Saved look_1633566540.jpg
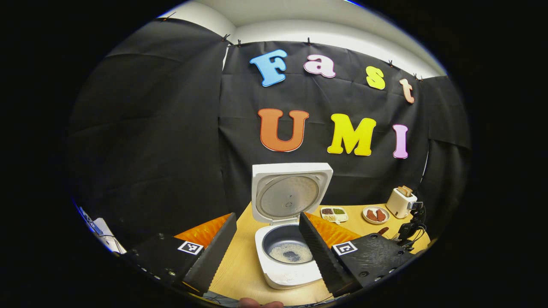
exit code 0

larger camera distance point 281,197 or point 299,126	point 299,126
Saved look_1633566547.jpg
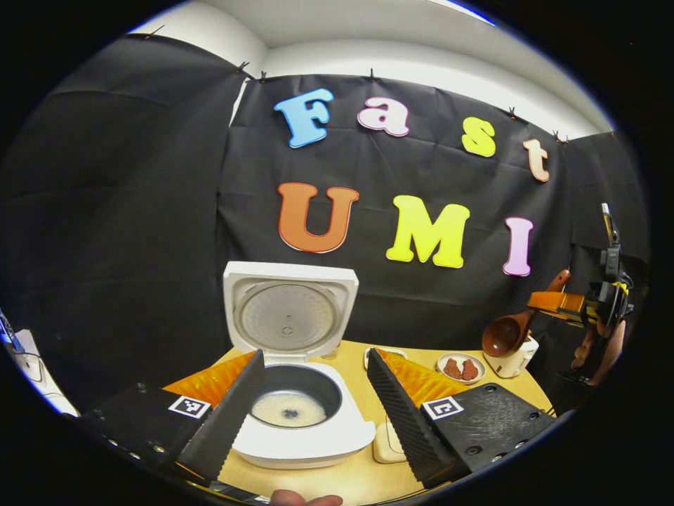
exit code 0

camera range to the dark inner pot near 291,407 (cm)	36
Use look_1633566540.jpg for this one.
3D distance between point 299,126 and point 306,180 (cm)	53
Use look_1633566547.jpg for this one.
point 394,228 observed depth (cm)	83
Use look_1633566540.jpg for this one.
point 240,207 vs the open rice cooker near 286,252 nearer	open rice cooker near 286,252
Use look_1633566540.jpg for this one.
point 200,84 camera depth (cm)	60
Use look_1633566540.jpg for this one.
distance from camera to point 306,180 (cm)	35
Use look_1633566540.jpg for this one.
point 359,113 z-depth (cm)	71
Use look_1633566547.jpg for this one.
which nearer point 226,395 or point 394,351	point 226,395
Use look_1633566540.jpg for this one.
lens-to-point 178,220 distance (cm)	54
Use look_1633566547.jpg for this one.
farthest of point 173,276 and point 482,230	point 482,230
